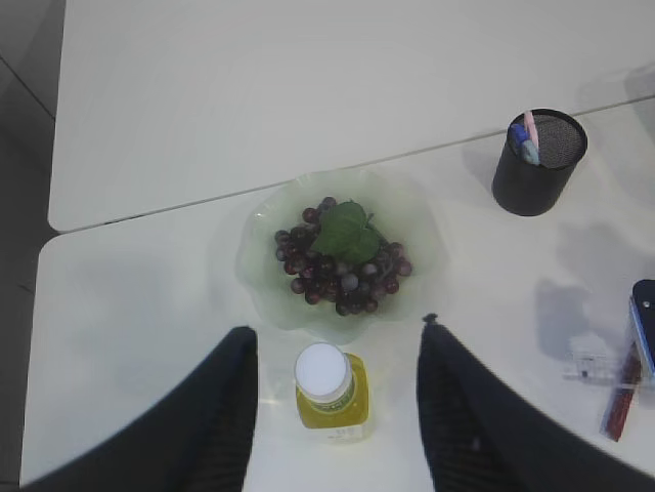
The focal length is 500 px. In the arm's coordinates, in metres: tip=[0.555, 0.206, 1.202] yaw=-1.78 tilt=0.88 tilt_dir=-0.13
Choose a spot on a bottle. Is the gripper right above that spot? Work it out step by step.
Bottle: at (329, 396)
Spot straight below the gripper: (373, 476)
Offset right in the picture ≈ -0.026 m
Offset up in the picture ≈ 0.040 m
Picture right, in the arm's axes = (cos(yaw), sin(yaw)) = (cos(-1.78), sin(-1.78)) = (-0.208, -0.978)
Picture up, in the arm's axes = (-sin(yaw), cos(yaw)) = (0.978, -0.208)
Move = offset right · picture right + offset up · picture up = -0.026 · (-0.208, -0.978) + 0.040 · (0.978, -0.208) = (0.045, 0.017) m
Goal = tip + move = (0.555, 0.206) + (0.045, 0.017) = (0.600, 0.223) m
Length of the move = √(0.045² + 0.017²) = 0.048 m
Lined up (within 0.02 m)? 0.048 ≥ 0.02, so no
